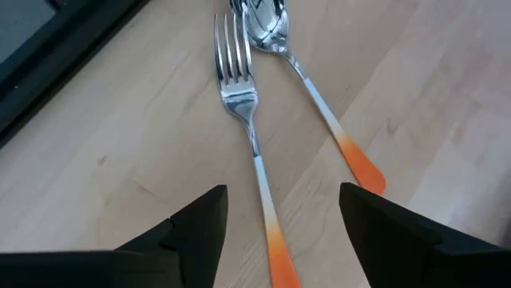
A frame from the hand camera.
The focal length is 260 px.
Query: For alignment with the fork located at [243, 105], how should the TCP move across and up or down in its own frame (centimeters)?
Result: left: 2.0 centimetres / up: 2.2 centimetres
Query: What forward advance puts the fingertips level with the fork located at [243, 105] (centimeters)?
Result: 7.8 centimetres
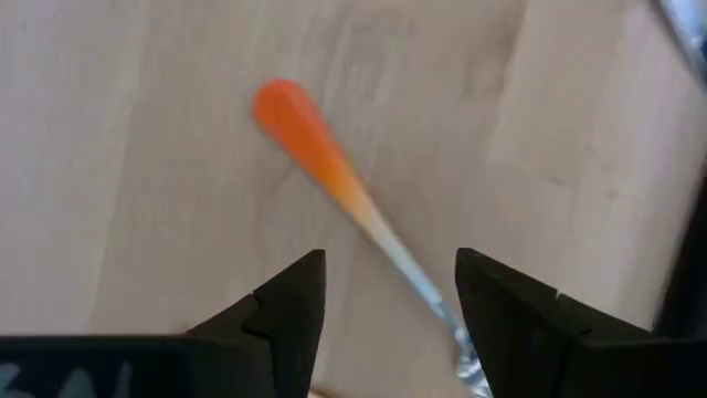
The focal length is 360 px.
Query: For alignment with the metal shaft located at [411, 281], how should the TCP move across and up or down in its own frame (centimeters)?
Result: right: 1.4 centimetres / down: 3.2 centimetres
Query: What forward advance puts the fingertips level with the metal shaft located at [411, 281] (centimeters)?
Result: 3.9 centimetres
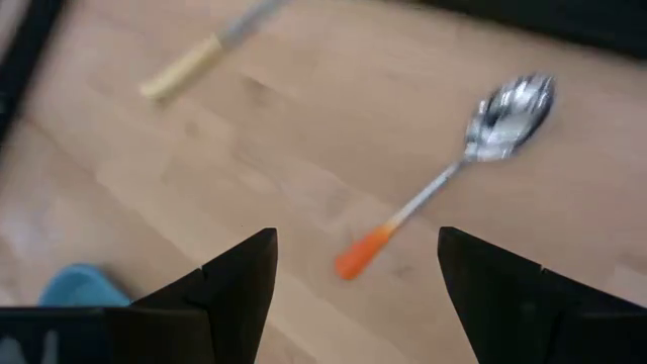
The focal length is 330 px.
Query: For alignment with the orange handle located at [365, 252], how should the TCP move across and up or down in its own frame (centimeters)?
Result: right: 2.2 centimetres / down: 8.8 centimetres
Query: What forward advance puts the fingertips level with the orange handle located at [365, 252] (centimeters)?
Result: 13.2 centimetres
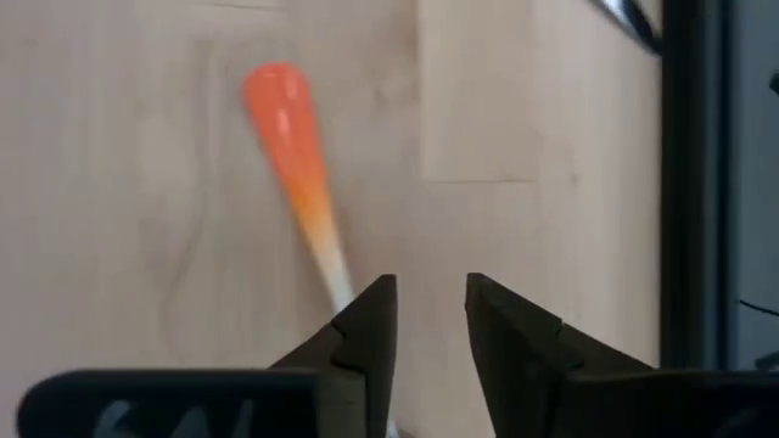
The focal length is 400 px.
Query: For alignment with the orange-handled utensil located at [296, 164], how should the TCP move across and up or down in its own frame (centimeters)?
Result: left: 4.3 centimetres / up: 2.7 centimetres
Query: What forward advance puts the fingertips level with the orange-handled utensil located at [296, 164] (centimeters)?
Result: 3.7 centimetres
